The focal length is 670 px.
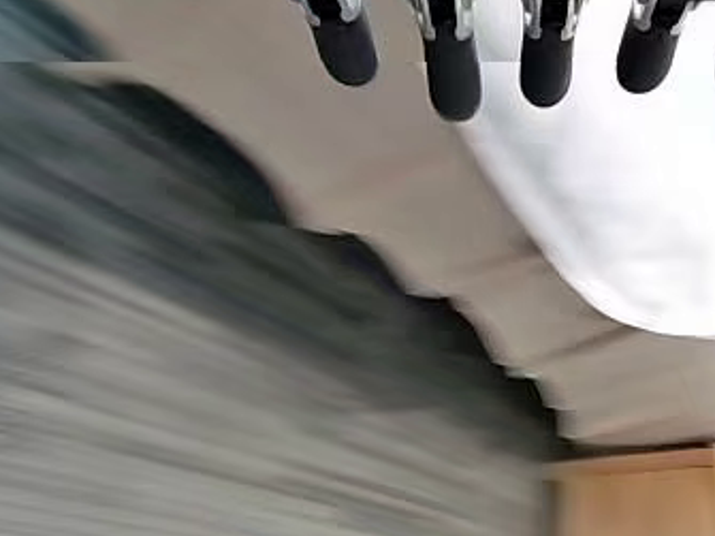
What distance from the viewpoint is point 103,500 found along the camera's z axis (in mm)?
739

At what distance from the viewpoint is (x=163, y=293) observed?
31.54 inches

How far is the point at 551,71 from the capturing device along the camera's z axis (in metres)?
0.162

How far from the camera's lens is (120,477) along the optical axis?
2.474 ft

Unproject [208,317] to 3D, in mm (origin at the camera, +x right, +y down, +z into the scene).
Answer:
(-170, 55, 845)

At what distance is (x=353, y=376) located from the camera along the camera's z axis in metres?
1.020

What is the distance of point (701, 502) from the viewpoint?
1.136m

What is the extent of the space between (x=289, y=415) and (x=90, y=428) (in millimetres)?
264

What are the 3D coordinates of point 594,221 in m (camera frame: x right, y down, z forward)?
(0.207, -0.040, 0.559)

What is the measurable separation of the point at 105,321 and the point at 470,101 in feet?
2.122

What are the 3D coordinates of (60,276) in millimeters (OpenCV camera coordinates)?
(-279, 5, 720)

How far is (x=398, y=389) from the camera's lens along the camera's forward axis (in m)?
1.089

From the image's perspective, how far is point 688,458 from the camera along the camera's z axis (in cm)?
117.2

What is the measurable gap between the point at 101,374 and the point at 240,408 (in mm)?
185

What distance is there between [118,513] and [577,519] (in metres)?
0.891

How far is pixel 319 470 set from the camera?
96.6 cm

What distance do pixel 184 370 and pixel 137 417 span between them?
70mm

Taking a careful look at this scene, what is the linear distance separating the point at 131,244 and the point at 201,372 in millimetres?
169
